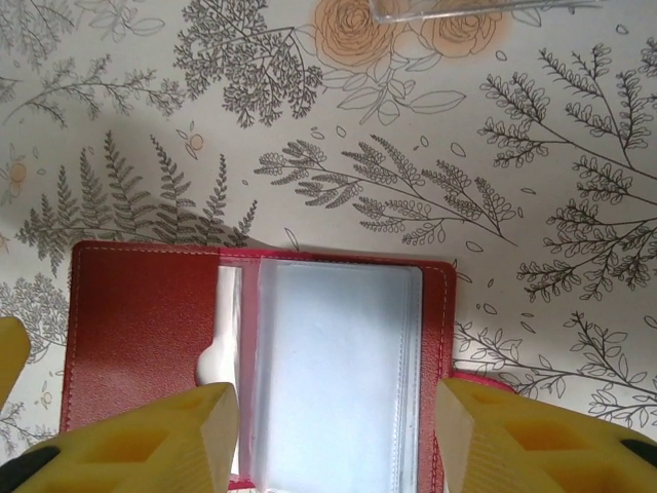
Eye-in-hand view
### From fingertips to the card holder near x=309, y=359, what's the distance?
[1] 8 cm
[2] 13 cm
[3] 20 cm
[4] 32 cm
1

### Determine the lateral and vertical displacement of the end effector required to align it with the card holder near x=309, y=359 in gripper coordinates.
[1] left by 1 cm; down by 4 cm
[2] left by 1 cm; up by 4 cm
1

